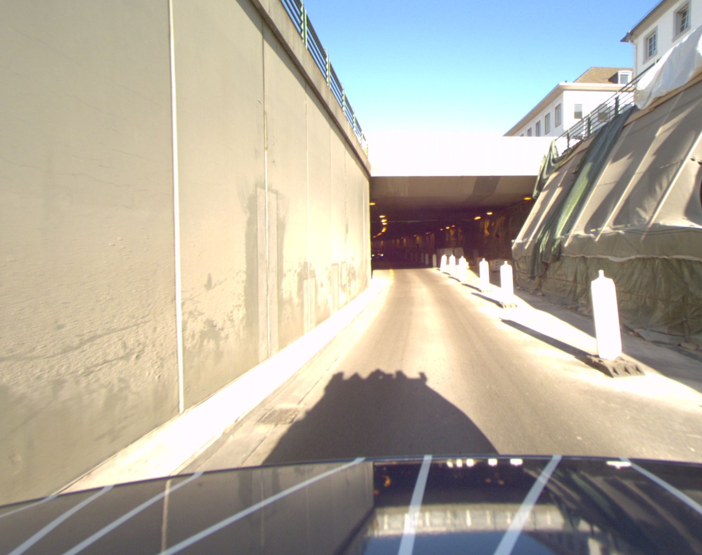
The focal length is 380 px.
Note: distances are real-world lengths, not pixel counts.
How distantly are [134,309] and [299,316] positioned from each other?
396cm

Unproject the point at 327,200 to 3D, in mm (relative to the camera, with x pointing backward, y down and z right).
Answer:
(-9391, -1837, -451)

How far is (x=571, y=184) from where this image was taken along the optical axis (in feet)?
39.5

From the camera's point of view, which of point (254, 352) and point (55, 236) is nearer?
point (55, 236)

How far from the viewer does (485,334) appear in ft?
24.9

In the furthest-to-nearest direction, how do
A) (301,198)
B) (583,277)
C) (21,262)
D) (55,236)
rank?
(583,277)
(301,198)
(55,236)
(21,262)

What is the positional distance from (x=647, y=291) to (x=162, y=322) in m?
7.27

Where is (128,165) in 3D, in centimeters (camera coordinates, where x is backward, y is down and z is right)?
(-344, -90, -170)

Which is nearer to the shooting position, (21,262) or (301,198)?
(21,262)

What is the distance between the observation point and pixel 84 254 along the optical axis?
308 centimetres

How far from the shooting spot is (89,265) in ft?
10.2

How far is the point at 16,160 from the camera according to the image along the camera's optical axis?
2.63 metres

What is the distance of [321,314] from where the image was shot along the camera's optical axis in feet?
29.1

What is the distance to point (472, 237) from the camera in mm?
37217

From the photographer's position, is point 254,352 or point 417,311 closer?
point 254,352

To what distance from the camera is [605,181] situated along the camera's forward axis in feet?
29.2

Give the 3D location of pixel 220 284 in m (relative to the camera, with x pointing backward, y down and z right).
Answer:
(-4.76, 0.08, -1.40)

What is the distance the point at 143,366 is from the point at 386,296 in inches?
475

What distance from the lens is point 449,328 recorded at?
8.53 metres

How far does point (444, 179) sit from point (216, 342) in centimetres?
1457

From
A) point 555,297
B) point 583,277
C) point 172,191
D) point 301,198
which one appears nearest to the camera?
point 172,191

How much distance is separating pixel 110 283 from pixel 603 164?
38.1ft

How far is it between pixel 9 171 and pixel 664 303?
7.77 meters
